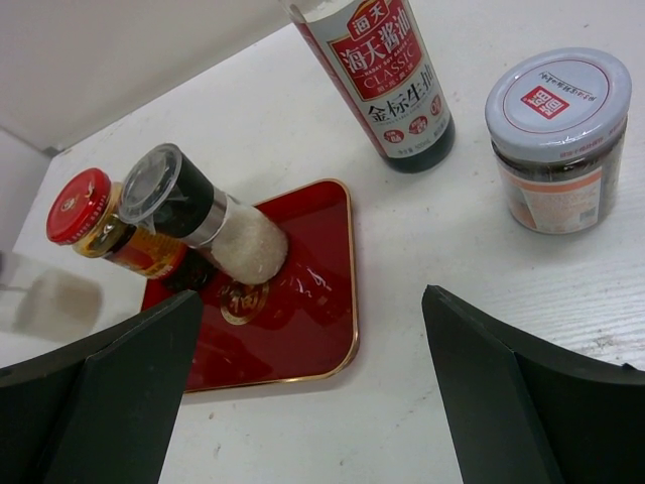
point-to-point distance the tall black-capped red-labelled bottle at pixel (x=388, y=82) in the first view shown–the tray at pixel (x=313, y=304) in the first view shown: 17.3 cm.
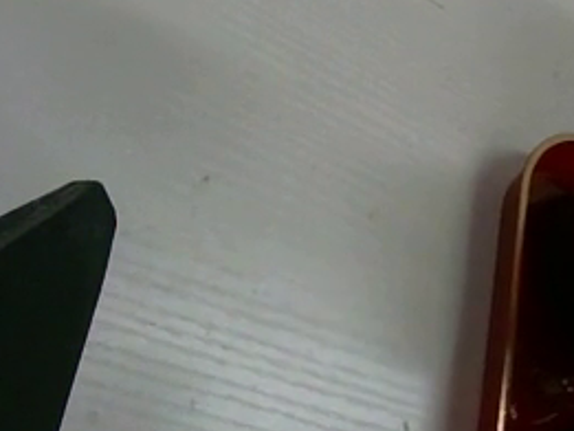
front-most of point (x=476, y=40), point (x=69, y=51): Point (x=69, y=51).
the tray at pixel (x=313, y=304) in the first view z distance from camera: 32.0 cm.
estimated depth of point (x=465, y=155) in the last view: 29.2 cm.
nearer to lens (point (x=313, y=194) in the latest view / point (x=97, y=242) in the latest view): Point (x=97, y=242) in the latest view.
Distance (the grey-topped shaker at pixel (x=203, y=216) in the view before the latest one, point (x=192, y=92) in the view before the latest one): 39.4 cm.
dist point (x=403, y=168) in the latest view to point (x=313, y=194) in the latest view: 3.6 cm.
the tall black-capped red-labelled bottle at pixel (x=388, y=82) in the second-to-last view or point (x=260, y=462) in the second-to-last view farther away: Point (x=260, y=462) in the second-to-last view.
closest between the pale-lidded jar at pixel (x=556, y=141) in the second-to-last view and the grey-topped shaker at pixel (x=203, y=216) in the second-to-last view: The pale-lidded jar.
